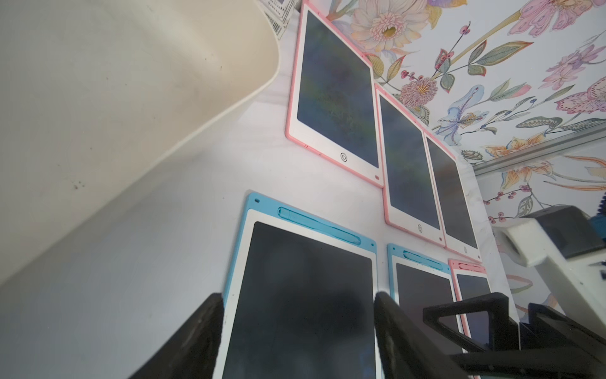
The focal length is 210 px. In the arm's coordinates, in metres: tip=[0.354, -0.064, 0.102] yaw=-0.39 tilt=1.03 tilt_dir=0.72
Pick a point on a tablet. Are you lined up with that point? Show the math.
Tablet: at (305, 295)
Where the gripper would land if lowered straight down: (230, 296)
Gap right in the picture ≈ 0.072 m
Gap up in the picture ≈ -0.001 m
Picture right, in the arm's axes = (cos(yaw), sin(yaw)) = (cos(-0.39), sin(-0.39)) = (0.925, -0.380)
Picture up, in the arm's axes = (-sin(yaw), cos(yaw)) = (0.380, 0.925)
Move = gap right × picture right + gap up × picture up = 0.072 × (0.925, -0.380) + (-0.001) × (0.380, 0.925) = (0.066, -0.028) m
Target = tip + move = (0.354, -0.064) + (0.066, -0.028) = (0.420, -0.092) m
Length of the move = √(0.066² + (-0.028)²) = 0.072 m
Lined up (within 0.02 m)? 0.072 ≥ 0.02, so no
